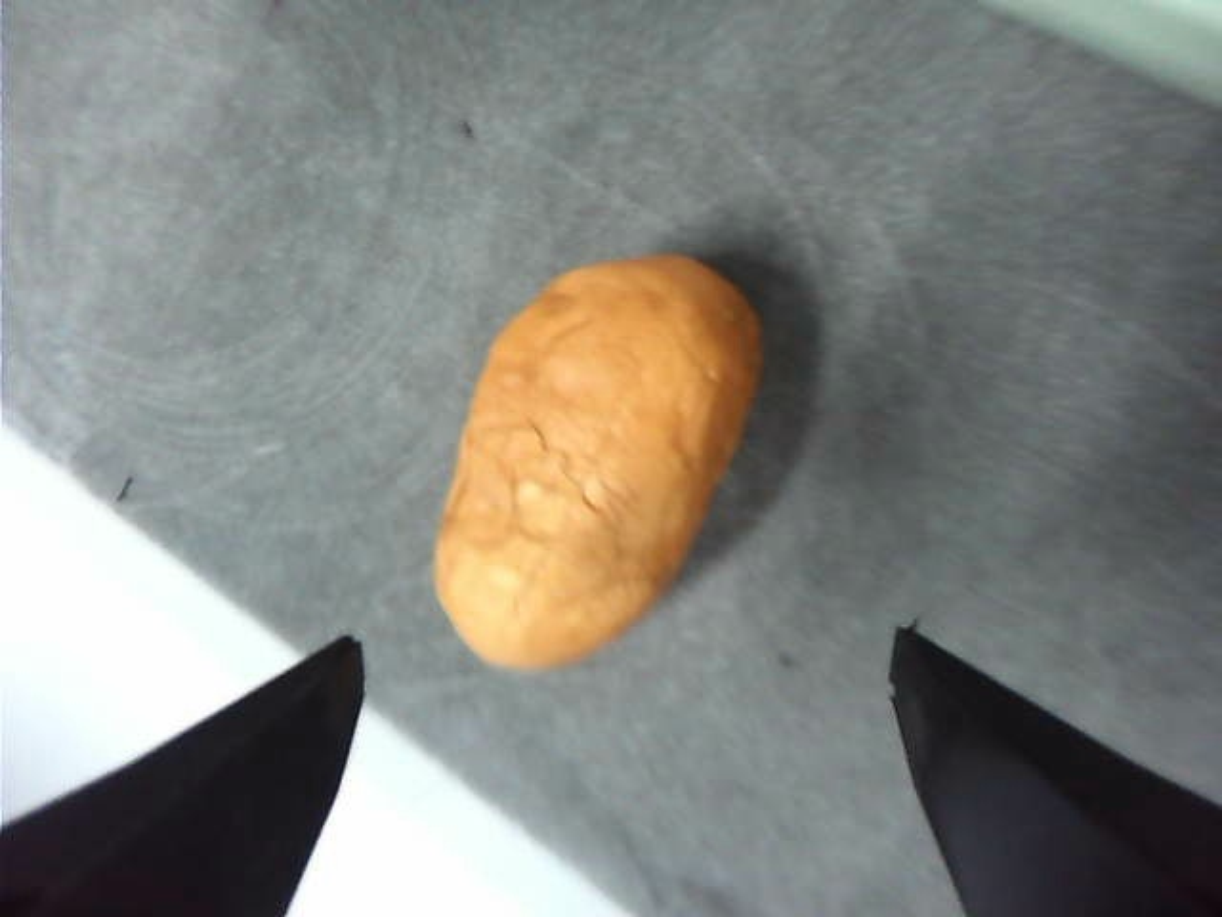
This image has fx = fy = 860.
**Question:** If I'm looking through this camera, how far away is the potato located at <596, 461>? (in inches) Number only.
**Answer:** 6.2

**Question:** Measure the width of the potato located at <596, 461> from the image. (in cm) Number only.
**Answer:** 5.0

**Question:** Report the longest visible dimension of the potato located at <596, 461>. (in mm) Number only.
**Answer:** 85

